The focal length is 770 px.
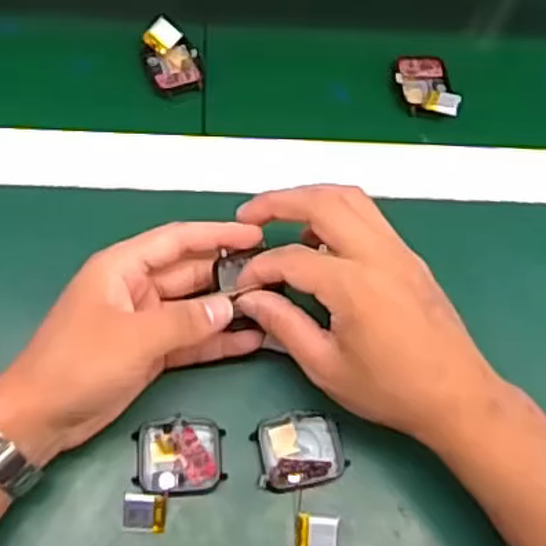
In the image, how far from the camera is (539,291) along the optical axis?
501 millimetres

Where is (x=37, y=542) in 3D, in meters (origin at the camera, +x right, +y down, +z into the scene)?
(-0.118, 0.133, 0.391)

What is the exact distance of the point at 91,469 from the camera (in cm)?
40.7

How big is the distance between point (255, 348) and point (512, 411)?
0.433 feet

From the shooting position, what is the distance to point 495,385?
14.74 inches

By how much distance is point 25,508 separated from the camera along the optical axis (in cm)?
39.4

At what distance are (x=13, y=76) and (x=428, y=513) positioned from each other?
38.4cm

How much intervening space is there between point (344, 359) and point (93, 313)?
0.400ft

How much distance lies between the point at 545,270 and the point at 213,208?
0.217 metres

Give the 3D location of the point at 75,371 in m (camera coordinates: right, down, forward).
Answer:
(-0.092, 0.045, 0.358)

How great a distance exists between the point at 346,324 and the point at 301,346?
34 mm

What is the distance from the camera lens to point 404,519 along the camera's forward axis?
417 mm

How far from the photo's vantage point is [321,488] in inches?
16.50

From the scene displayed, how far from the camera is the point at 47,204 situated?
1.530 ft

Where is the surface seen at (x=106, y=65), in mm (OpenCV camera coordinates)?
(-117, -146, 522)

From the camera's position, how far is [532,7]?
0.880m

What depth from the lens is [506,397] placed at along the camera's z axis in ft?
1.229

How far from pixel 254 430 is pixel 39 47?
30.6cm
